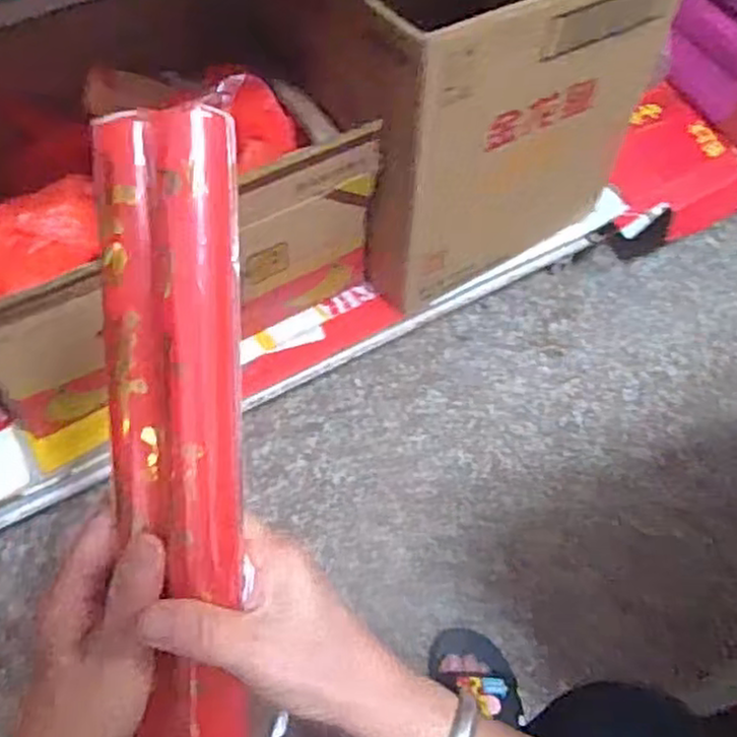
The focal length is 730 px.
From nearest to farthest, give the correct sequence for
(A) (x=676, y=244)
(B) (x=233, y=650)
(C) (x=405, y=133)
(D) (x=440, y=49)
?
(B) (x=233, y=650)
(D) (x=440, y=49)
(C) (x=405, y=133)
(A) (x=676, y=244)

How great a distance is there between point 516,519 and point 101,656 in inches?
26.90

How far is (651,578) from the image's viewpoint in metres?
0.889

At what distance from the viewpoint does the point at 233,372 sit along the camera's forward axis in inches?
12.33

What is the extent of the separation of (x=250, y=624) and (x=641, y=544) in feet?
2.402

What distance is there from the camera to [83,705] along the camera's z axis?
11.67 inches

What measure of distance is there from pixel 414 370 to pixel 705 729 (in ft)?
1.802

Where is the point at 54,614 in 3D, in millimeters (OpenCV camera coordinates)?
(-137, 107, 316)

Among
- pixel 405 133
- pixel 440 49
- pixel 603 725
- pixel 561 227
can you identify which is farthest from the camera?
pixel 561 227

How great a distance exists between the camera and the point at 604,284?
109.1 centimetres

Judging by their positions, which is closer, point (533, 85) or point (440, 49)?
point (440, 49)

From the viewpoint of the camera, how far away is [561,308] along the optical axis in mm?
1073

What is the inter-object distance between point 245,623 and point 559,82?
2.052 feet

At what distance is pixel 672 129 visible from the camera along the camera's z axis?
41.12 inches

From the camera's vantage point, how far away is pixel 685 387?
995 mm

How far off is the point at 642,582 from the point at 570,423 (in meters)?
0.220

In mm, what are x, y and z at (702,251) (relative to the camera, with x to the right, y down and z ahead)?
(501, -175, 1094)

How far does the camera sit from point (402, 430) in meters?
0.969

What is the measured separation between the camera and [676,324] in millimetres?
1044

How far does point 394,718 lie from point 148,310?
0.205 meters

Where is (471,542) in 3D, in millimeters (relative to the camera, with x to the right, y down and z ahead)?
(128, 216, 899)

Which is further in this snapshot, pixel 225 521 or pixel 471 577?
pixel 471 577
